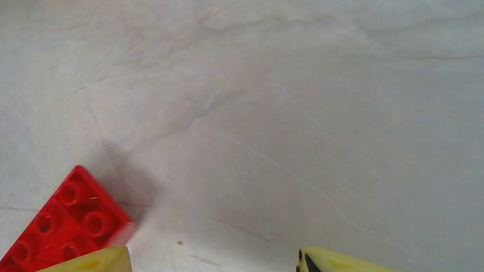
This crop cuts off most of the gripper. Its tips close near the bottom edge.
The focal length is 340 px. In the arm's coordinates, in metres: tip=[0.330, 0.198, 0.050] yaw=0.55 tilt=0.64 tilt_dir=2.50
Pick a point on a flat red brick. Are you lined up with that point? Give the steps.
Flat red brick: at (62, 226)
Going straight down, the gripper lands at: (240, 241)
Error right in the image ≈ -0.066 m
Error up in the image ≈ 0.005 m
Image right, in the arm's axes = (cos(yaw), sin(yaw)) = (cos(0.55), sin(0.55)) = (0.853, 0.523)
Image up, in the arm's axes = (-sin(yaw), cos(yaw)) = (-0.523, 0.853)
Move = error right × image right + error up × image up = -0.066 × (0.853, 0.523) + 0.005 × (-0.523, 0.853) = (-0.059, -0.030) m
Goal = tip + move = (0.330, 0.198) + (-0.059, -0.030) = (0.271, 0.168) m
Length of the move = √((-0.059)² + (-0.030)²) = 0.066 m
Lined up (within 0.02 m)? 0.066 ≥ 0.02, so no
